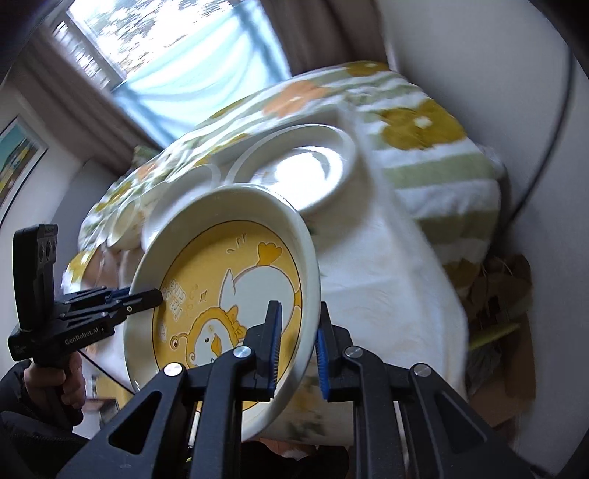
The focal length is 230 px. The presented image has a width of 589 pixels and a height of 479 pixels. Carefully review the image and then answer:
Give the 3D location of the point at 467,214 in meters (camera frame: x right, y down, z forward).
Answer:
(0.351, -0.075, 0.357)

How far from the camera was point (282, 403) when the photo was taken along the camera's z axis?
8.6 cm

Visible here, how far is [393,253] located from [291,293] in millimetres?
103

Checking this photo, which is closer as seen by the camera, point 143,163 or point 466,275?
point 466,275

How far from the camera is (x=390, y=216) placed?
16.8cm

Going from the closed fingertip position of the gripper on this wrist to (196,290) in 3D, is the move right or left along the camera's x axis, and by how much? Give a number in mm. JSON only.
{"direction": "left", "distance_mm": 80}

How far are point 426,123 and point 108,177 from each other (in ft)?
6.27

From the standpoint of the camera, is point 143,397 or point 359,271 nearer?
point 143,397

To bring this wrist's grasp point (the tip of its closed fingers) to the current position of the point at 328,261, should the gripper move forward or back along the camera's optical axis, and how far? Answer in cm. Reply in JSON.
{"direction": "forward", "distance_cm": 8.1}

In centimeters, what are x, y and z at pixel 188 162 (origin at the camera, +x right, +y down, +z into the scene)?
(-46.0, -38.4, 84.8)

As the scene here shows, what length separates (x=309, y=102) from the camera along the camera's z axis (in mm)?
687

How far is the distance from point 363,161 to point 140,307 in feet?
0.89

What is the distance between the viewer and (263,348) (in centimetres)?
8.3

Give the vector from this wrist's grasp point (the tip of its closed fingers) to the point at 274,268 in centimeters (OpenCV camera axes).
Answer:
(-1.4, -2.5, 1.9)

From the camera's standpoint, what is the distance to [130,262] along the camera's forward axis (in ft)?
1.22

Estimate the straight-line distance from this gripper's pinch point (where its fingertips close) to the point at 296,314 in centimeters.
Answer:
0.0

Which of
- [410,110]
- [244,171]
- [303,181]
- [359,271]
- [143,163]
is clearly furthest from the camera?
[143,163]

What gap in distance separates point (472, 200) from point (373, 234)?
1.093ft

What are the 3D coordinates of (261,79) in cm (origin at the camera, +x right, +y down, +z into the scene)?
(-20.2, -104.0, 106.5)

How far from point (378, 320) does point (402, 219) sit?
3.18 inches

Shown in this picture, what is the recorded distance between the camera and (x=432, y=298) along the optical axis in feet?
0.44

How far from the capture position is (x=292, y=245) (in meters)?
0.14

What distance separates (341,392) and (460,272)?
55.4 cm

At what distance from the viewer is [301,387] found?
16.4 centimetres

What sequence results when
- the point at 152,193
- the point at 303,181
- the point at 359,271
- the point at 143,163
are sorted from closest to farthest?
the point at 359,271, the point at 303,181, the point at 152,193, the point at 143,163

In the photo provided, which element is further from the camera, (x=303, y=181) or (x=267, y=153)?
(x=267, y=153)

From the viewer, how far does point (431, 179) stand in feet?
1.27
